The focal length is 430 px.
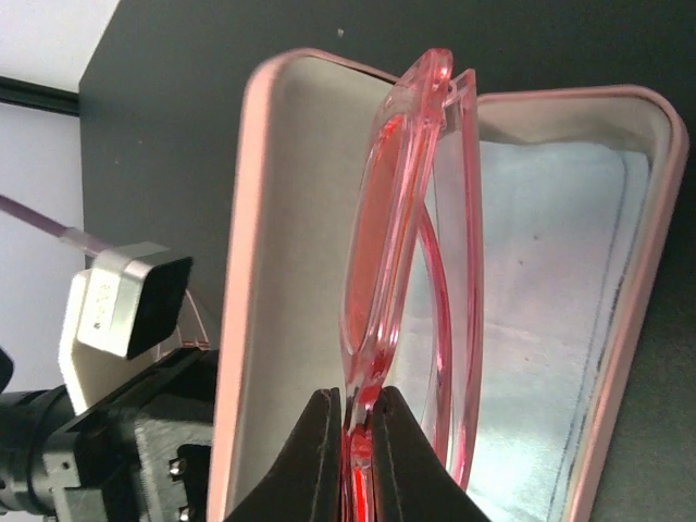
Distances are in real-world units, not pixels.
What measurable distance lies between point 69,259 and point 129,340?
2.033 ft

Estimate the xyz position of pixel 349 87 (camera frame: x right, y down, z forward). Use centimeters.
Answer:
(0.2, -5.0, 12.2)

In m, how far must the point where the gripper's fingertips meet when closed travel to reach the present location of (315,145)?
0.071

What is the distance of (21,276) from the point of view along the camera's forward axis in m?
0.630

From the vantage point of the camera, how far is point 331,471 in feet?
0.208

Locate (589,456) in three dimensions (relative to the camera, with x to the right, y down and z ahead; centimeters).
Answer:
(7.5, 5.9, 12.7)

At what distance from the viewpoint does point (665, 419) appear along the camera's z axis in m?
0.114

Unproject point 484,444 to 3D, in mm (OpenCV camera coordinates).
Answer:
(51, 66, 153)

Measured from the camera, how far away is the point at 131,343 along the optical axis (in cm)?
16.9

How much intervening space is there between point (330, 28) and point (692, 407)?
0.211 m

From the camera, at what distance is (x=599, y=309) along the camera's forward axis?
0.403ft

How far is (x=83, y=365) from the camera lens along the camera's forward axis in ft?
0.572

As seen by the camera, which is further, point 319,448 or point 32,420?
point 32,420

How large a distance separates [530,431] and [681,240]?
7.4 centimetres

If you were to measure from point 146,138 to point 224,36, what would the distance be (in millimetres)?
175

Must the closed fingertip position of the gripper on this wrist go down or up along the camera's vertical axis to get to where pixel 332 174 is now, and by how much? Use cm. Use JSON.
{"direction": "up", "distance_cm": 5.8}

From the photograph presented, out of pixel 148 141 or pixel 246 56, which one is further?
pixel 148 141

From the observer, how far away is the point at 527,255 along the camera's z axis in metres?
0.138

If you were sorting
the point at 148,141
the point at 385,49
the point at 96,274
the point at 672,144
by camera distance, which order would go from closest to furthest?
the point at 672,144 < the point at 96,274 < the point at 385,49 < the point at 148,141

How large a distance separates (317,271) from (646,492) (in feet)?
0.366

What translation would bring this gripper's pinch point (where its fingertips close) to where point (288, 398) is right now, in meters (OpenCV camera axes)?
(-0.020, 0.010, 0.040)

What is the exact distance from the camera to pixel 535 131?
0.134 m

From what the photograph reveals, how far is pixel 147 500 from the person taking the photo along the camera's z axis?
0.561 ft

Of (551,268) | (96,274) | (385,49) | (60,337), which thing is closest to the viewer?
(551,268)

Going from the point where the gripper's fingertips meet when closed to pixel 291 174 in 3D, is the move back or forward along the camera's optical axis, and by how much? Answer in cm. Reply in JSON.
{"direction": "forward", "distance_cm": 2.2}

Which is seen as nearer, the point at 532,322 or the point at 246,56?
the point at 532,322

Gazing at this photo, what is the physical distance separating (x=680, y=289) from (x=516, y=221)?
0.048m
